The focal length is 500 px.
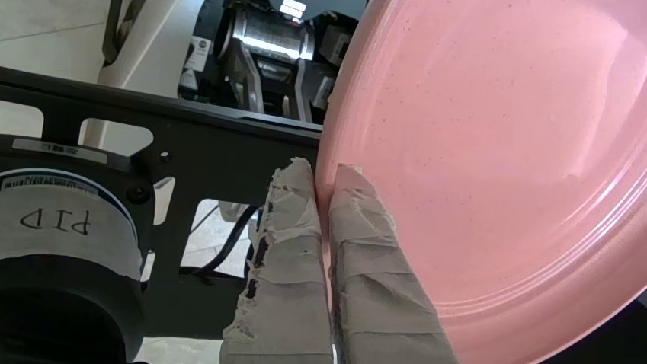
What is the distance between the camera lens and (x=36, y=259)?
16.7cm

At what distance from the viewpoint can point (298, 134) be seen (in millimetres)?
270

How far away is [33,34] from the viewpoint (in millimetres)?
975

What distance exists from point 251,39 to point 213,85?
112 mm

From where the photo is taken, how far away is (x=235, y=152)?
26.1 centimetres

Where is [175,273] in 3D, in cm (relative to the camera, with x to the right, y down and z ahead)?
(-8.8, 5.4, 28.7)

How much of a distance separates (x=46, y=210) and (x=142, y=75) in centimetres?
71.8

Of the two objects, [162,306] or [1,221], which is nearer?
[1,221]

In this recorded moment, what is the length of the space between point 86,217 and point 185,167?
0.065m

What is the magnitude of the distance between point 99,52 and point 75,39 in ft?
0.175

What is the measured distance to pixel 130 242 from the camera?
219mm

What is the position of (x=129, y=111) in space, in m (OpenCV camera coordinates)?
(-0.093, -0.034, 0.234)

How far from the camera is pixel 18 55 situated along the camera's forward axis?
0.986 meters

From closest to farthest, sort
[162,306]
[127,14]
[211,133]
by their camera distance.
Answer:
[211,133]
[162,306]
[127,14]

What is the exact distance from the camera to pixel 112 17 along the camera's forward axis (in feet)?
2.702

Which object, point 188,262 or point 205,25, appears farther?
point 205,25

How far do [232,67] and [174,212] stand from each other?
0.691 m

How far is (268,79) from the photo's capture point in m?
0.966

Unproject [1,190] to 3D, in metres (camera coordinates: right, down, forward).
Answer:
(-0.141, 0.004, 0.205)

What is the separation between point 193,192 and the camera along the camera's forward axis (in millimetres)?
262

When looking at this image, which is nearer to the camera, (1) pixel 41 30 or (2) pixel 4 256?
(2) pixel 4 256

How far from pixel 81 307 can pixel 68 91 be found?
11.0 centimetres

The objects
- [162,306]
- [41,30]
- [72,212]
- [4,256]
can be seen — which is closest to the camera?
[4,256]
